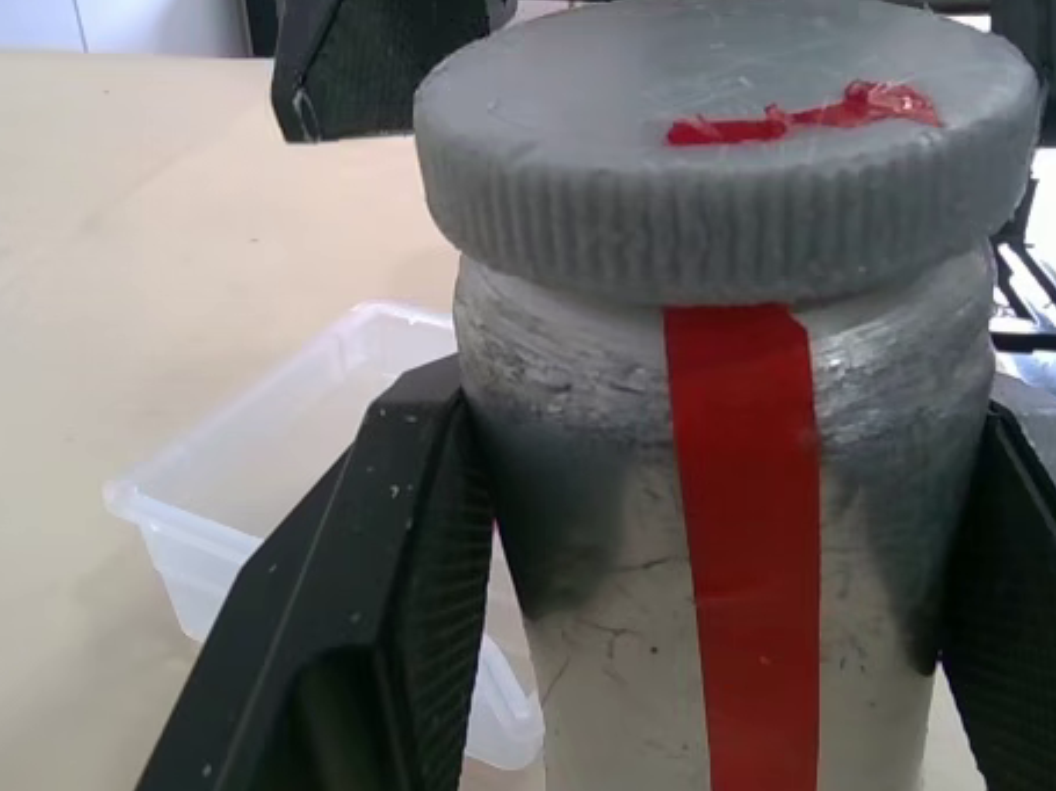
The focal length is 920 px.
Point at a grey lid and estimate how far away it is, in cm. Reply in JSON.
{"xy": [555, 179], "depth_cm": 6.0}
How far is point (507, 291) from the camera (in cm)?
6.9
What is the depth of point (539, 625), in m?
0.084
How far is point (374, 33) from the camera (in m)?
0.105
